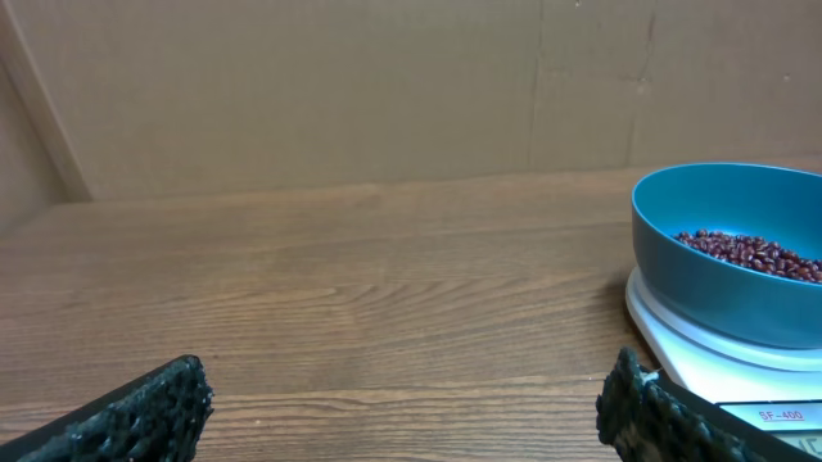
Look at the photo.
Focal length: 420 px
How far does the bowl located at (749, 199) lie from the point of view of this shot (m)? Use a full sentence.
The distance from the camera to the bowl is 0.342 metres.
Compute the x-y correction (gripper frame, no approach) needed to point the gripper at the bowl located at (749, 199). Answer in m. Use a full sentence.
The sideways and vertical offset from the gripper's axis to the bowl located at (749, 199) is 0.279 metres to the right and 0.054 metres down.
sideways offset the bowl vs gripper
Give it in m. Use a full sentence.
The sideways correction needed to align the end effector with the bowl is 0.279 metres to the right.
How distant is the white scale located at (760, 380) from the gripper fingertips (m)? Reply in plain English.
Straight-line range from the fingertips to the white scale: 0.281 metres.
